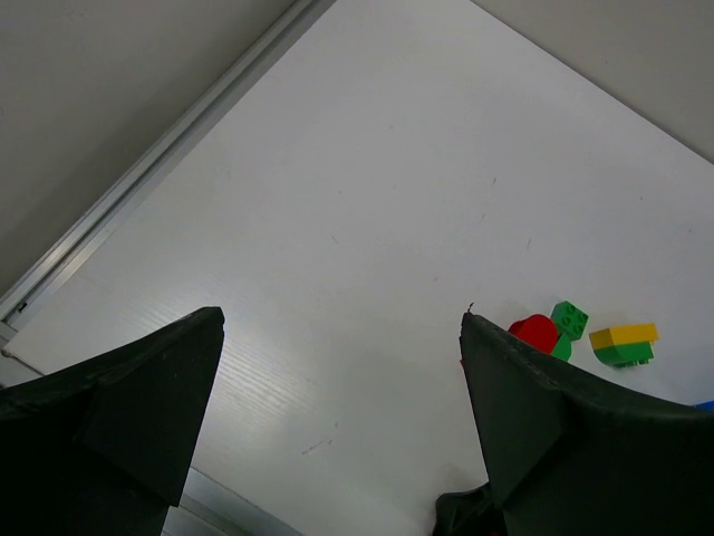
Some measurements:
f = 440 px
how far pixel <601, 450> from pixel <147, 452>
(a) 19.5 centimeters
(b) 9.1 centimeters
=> b
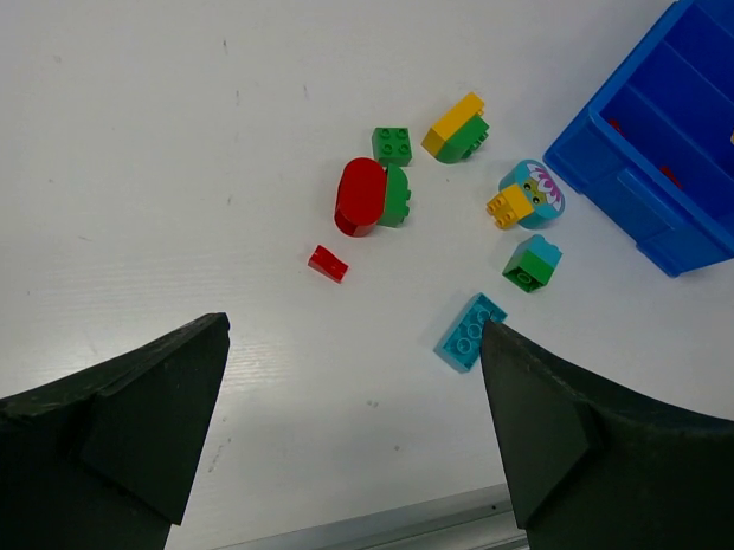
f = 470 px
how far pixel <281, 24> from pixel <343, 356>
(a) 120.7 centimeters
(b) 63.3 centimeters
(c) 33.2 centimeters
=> c
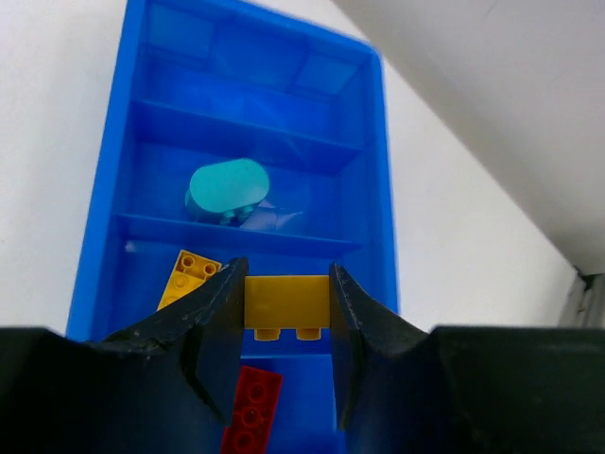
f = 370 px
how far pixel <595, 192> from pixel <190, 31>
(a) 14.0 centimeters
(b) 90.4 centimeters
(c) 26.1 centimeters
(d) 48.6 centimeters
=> d
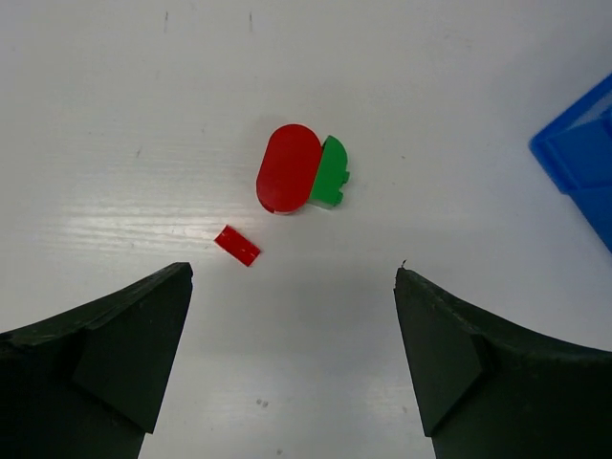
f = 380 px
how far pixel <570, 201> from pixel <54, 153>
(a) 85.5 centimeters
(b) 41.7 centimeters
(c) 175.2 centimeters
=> b
